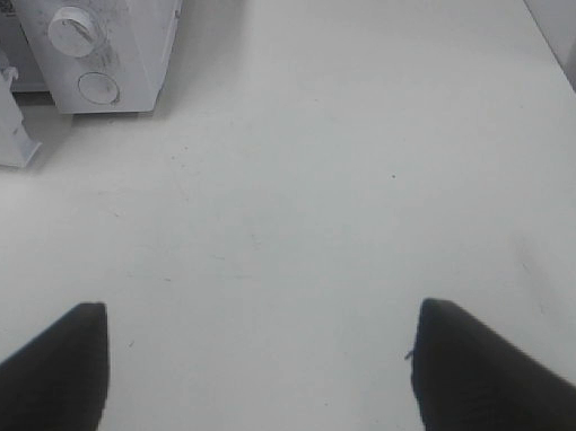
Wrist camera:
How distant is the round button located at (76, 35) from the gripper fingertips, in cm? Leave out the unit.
39.8
